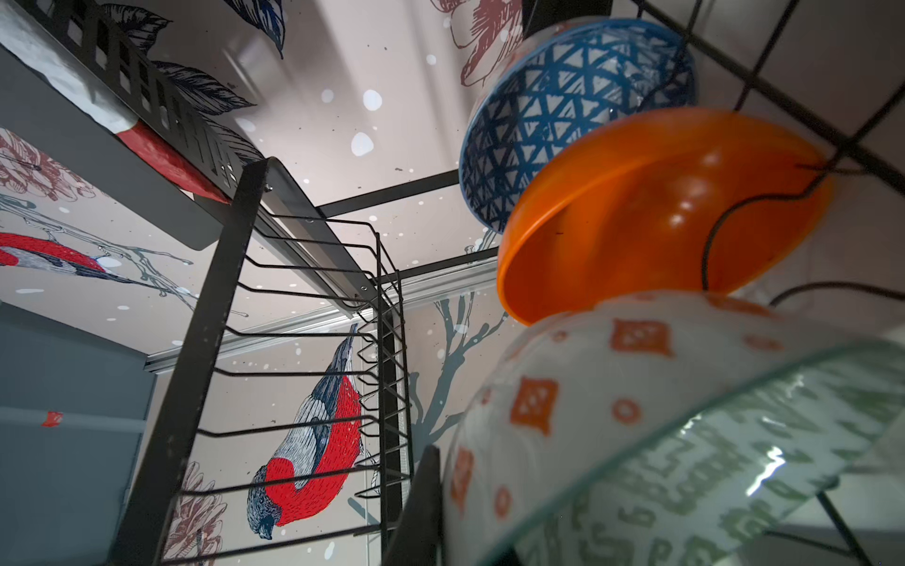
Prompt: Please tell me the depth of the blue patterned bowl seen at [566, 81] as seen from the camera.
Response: approx. 6.2 inches

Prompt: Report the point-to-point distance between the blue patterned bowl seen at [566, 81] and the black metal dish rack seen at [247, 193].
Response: approx. 7.1 inches

